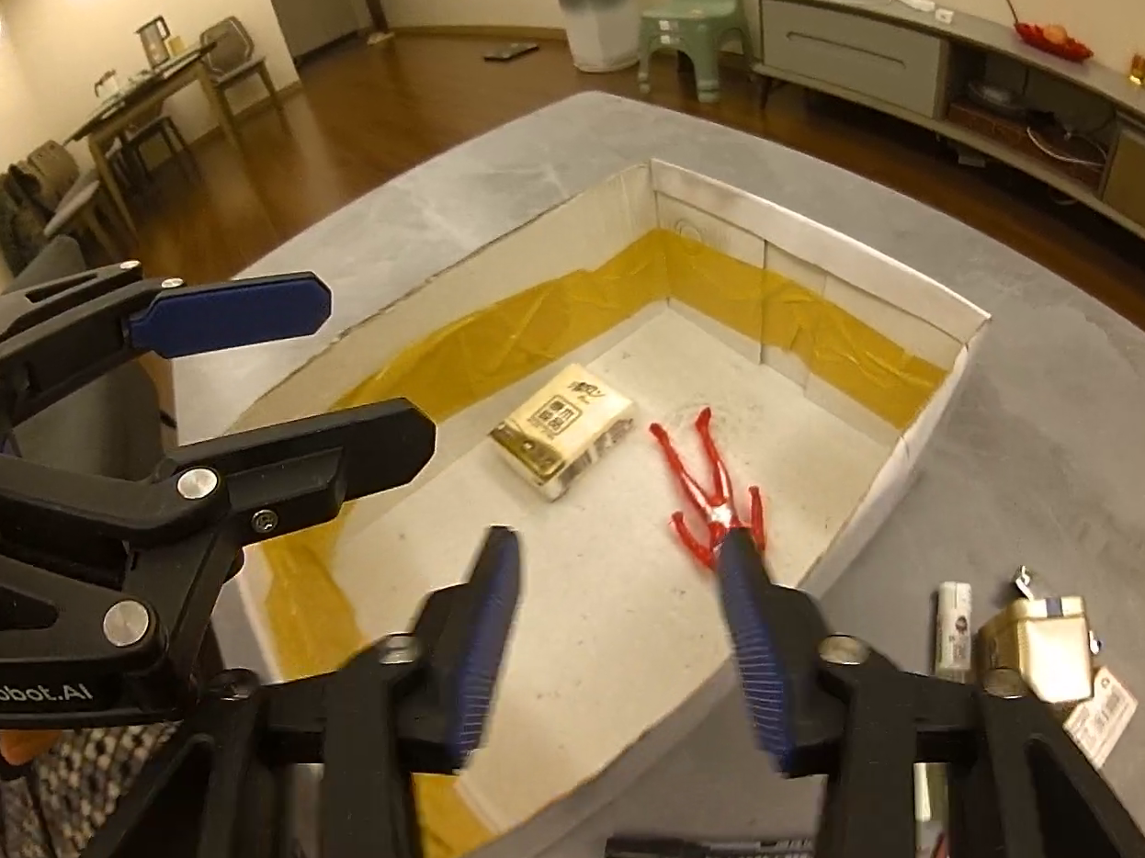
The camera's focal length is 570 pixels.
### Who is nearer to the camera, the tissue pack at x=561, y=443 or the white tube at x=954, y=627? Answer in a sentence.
Between the tissue pack at x=561, y=443 and the white tube at x=954, y=627, the one more in the foreground is the white tube.

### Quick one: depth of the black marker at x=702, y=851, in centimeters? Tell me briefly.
The black marker at x=702, y=851 sits 18.2 cm from the camera.

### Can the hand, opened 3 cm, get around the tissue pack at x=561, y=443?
no

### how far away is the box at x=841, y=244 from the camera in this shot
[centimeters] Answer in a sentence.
Measured from the camera, the box at x=841, y=244 is 25.4 cm away.

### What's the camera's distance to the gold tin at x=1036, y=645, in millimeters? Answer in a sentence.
Looking through the camera, the gold tin at x=1036, y=645 is about 177 mm away.

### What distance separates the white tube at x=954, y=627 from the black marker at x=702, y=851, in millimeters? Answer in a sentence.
The 3D distance between the white tube at x=954, y=627 and the black marker at x=702, y=851 comes to 158 mm.

